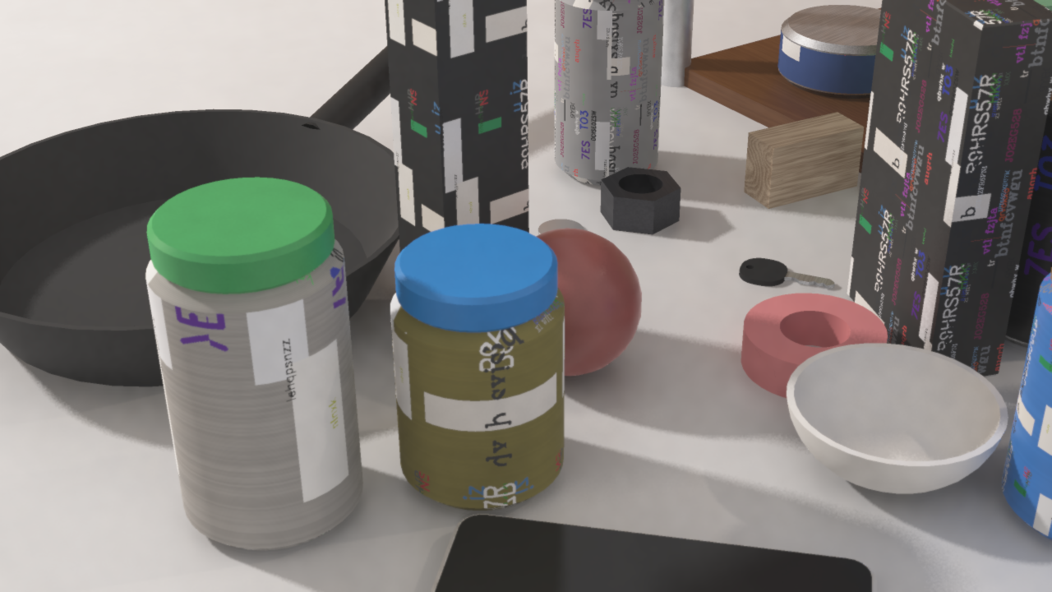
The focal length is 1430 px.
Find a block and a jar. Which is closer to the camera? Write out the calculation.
Block: at (803, 159), depth ≈ 79.7 cm
Jar: at (256, 360), depth ≈ 50.5 cm
Depths: 50.5 < 79.7
Closer: jar
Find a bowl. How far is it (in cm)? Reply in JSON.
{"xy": [895, 416], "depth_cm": 61.8}
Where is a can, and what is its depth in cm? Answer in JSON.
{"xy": [830, 50], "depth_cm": 88.9}
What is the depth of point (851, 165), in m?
0.82
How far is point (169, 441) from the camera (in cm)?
61.8
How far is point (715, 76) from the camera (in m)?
0.94
